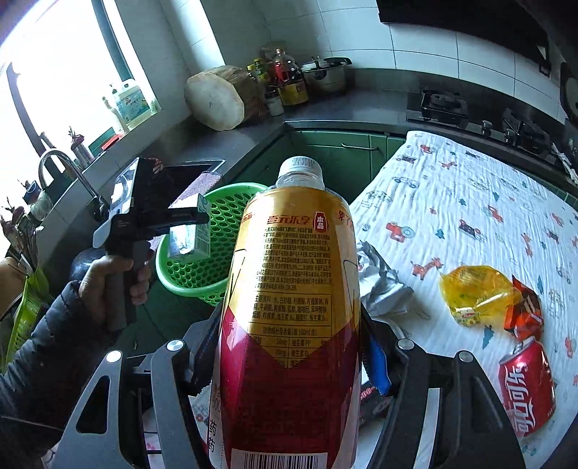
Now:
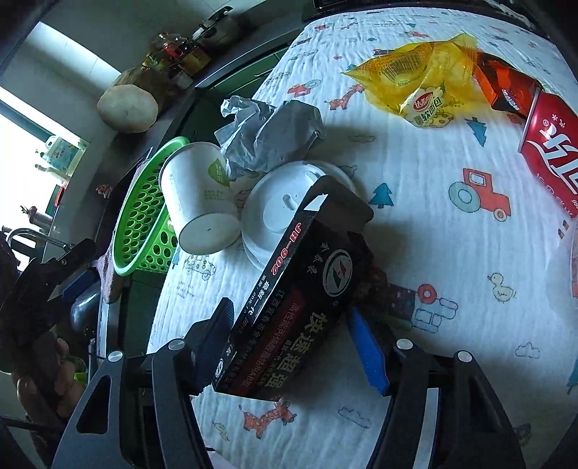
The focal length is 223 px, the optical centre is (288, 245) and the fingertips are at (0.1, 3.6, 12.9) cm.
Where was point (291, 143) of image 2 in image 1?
[389, 308]
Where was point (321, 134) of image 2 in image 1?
[405, 309]
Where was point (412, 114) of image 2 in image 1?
[459, 317]
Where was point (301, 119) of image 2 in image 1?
[402, 298]
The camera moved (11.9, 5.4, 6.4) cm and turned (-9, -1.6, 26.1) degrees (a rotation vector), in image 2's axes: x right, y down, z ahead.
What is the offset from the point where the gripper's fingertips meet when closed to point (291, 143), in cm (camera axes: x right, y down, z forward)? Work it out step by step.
Match in image 1: (389, 308)
Lens distortion: too large to triangulate
Depth ≈ 14.7 cm
Right of the camera ≈ 0.3 cm
Down from the camera ≈ -7.3 cm
From the fingertips = (right, down, depth) - fingertips = (0.3, -7.3, 14.7) - (0.1, 3.6, 12.9) = (0.2, -10.9, 1.8) cm
Between the fingers? no
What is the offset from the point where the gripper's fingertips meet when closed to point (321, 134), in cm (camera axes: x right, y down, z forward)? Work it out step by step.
Match in image 1: (405, 309)
Lens distortion: too large to triangulate
Depth ≈ 14.6 cm
Right of the camera ≈ 2.4 cm
Down from the camera ≈ -8.1 cm
From the fingertips = (right, down, depth) - fingertips = (2.4, -8.1, 14.6) - (0.1, 3.6, 12.9) = (2.3, -11.7, 1.7) cm
Between the fingers? no
